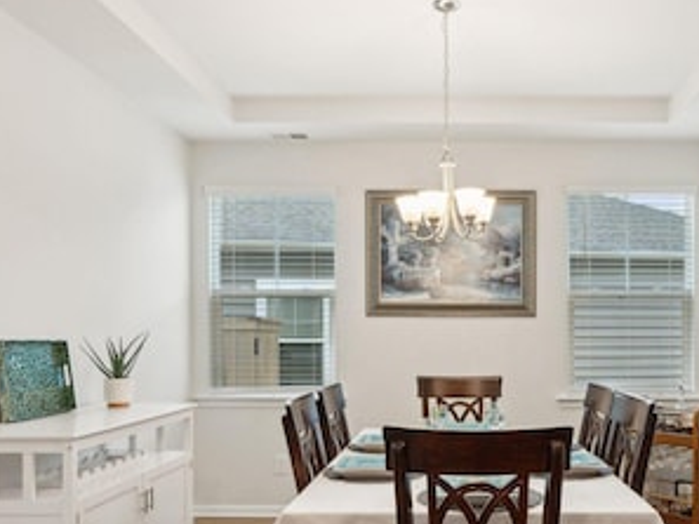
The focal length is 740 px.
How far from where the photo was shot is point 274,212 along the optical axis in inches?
206

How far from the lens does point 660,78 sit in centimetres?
410

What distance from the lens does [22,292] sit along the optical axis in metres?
3.40

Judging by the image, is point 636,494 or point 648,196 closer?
point 636,494

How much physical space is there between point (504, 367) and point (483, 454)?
3148mm

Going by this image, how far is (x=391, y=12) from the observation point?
345 cm

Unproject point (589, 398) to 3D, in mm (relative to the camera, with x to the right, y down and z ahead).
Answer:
(1066, 604, 3124)

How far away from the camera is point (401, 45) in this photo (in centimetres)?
383

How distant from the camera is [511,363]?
15.9 ft

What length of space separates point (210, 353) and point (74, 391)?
1599 mm

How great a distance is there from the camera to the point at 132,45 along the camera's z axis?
3.66 metres

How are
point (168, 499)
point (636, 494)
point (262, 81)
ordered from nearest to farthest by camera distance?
point (636, 494) < point (168, 499) < point (262, 81)

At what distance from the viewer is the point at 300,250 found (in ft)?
16.9

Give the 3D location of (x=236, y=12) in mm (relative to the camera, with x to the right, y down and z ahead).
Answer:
(-484, -1117, 3593)

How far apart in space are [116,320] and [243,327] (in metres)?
1.14

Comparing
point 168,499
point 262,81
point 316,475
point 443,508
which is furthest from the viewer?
point 262,81

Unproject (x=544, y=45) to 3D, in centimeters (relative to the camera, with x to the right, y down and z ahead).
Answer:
(99, -108, 371)

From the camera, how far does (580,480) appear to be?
233 centimetres

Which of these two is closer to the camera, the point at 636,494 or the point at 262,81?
the point at 636,494

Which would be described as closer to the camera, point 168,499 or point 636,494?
point 636,494

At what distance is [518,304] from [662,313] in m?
1.00

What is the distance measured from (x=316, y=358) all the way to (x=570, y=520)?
3209 mm

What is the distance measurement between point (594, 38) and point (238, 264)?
2773 millimetres
